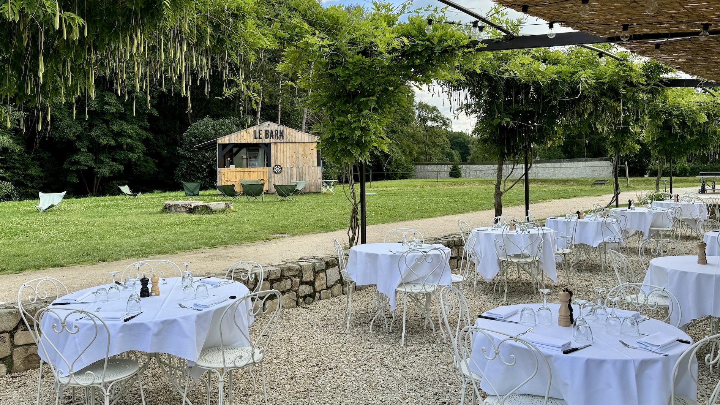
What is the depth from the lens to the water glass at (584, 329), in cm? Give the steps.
Edge pixels: (581, 316), (581, 344)
True size across the view ≈ 14.4 cm
Size in pixels = 344 - 316 = 28 px
Focal length ≈ 540 px
Distance = focal length × true size / size in pixels = 540 × 14.4 / 28 = 277.7 cm
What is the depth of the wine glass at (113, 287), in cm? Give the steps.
Edge pixels: (113, 271), (113, 299)
True size across the view ≈ 19.5 cm
Size in pixels = 299 - 271 = 28 px
Distance = focal length × true size / size in pixels = 540 × 19.5 / 28 = 376.1 cm
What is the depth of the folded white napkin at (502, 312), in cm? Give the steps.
Edge pixels: (481, 314), (520, 311)
True size across the view ≈ 23.3 cm
Size in pixels = √((520 - 481)² + (314 - 311)²) = 39 px
Distance = focal length × true size / size in pixels = 540 × 23.3 / 39 = 322.6 cm
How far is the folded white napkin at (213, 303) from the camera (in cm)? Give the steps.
Edge pixels: (193, 307), (227, 296)
True size across the view ≈ 22.9 cm
Size in pixels = √((227 - 193)² + (307 - 296)²) = 36 px
Distance = focal length × true size / size in pixels = 540 × 22.9 / 36 = 343.5 cm
